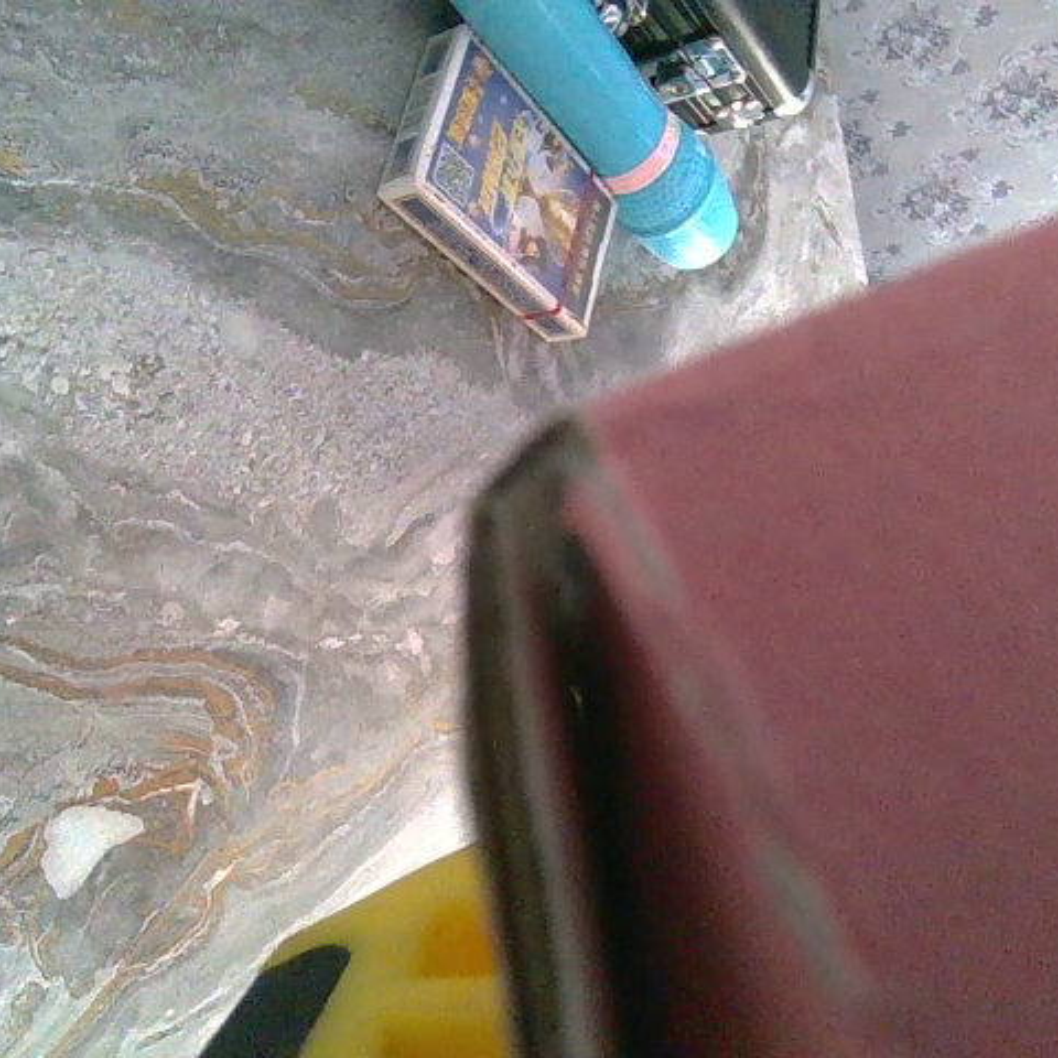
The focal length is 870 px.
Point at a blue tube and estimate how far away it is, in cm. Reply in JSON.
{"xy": [556, 45], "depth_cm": 26.7}
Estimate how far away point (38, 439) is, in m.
0.18
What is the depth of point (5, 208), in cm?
17.8
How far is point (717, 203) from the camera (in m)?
0.34
